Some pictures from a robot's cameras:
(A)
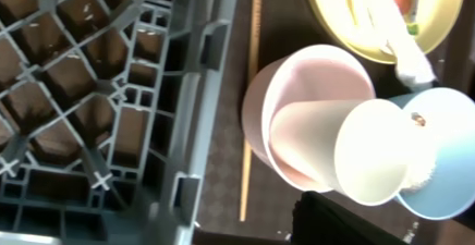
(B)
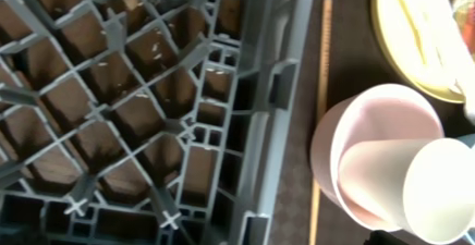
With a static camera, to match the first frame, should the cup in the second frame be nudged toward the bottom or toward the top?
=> toward the top
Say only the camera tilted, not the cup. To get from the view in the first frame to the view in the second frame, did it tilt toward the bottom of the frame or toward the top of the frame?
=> toward the top of the frame
